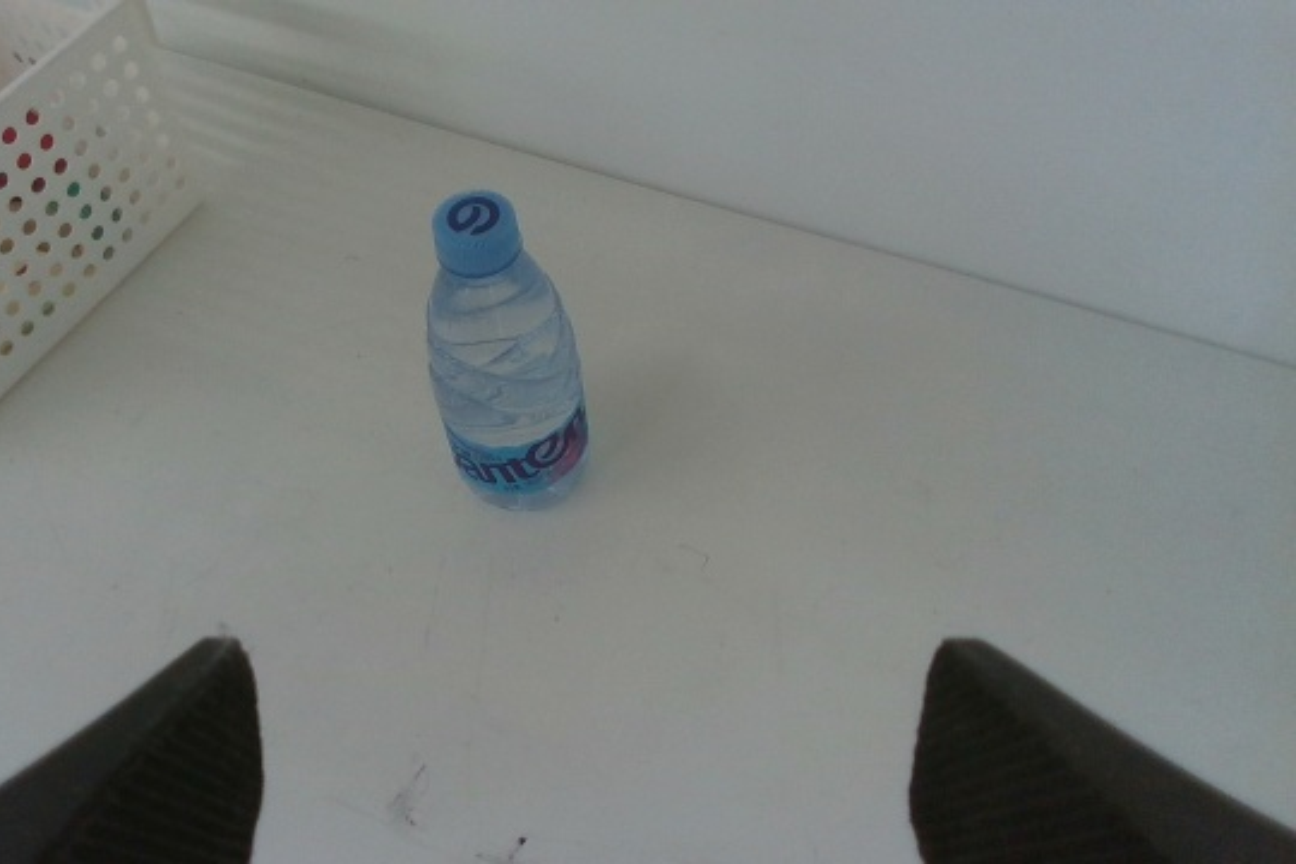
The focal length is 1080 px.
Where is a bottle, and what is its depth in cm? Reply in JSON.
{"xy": [498, 325], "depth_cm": 42.3}
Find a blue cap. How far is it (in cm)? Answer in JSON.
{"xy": [476, 236], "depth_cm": 39.1}
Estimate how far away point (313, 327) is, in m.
0.605
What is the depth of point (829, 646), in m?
0.476
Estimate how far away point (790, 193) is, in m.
0.614
